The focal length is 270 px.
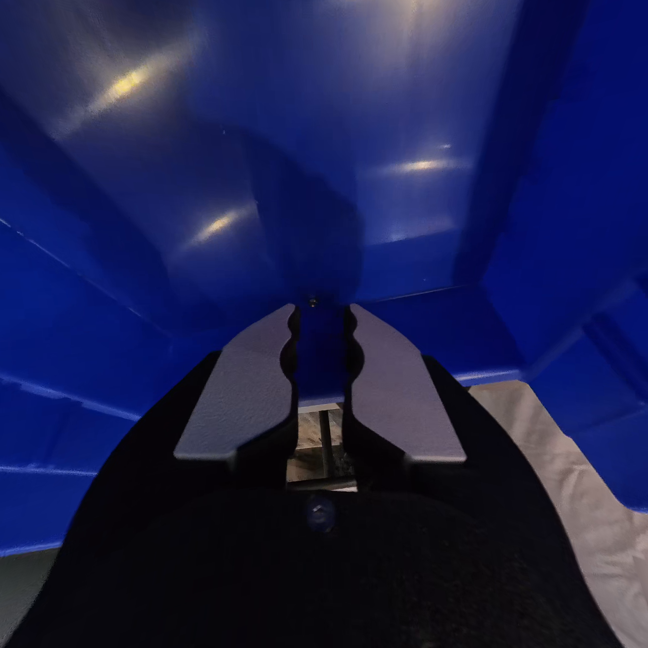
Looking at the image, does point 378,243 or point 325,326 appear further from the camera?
point 325,326

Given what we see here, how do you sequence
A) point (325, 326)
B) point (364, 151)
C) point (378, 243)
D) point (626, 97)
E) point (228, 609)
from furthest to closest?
1. point (325, 326)
2. point (378, 243)
3. point (364, 151)
4. point (626, 97)
5. point (228, 609)

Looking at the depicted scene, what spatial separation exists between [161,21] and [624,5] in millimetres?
98

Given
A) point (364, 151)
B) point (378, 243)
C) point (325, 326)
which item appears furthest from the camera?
point (325, 326)

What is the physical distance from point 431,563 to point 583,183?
9.9 cm

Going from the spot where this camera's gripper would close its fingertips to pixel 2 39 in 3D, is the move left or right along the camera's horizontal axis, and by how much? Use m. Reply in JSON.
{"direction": "left", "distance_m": 0.072}

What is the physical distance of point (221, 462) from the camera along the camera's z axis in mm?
62

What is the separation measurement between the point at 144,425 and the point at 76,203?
0.083m

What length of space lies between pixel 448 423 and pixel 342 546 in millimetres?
41

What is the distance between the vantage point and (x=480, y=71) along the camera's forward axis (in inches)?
2.81

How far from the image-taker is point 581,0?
0.202ft

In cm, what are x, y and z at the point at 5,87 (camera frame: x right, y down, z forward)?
(-8.0, -5.9, 6.8)

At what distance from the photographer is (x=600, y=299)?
0.080m

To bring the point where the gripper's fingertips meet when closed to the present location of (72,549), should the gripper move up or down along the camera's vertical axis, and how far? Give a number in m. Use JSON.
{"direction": "down", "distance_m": 0.047}

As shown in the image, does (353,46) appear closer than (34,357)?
Yes

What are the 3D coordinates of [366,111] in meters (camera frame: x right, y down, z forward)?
(0.012, -0.061, 0.078)

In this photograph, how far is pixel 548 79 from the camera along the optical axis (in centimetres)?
7.3

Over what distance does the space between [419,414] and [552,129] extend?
0.300 ft

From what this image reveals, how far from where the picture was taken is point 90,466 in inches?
4.72

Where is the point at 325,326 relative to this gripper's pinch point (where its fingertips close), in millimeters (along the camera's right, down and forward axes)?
(2, 9, 5)

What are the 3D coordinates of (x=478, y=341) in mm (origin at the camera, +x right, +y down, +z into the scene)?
(74, 8, 130)

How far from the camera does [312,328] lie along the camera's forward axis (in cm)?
15.2

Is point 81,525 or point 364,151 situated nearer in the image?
point 81,525

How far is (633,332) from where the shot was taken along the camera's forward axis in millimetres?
73

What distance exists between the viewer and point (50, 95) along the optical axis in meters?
0.070

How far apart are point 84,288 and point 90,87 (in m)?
0.085

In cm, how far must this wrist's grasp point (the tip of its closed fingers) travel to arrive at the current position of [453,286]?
7.1
